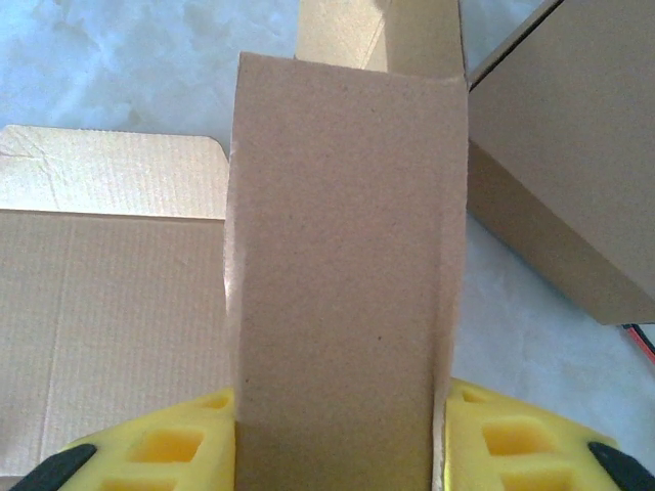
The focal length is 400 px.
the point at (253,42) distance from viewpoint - 25.6 cm
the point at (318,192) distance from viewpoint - 7.6 cm
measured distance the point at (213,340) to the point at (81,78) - 17.9 cm
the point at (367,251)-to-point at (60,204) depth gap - 14.9 cm
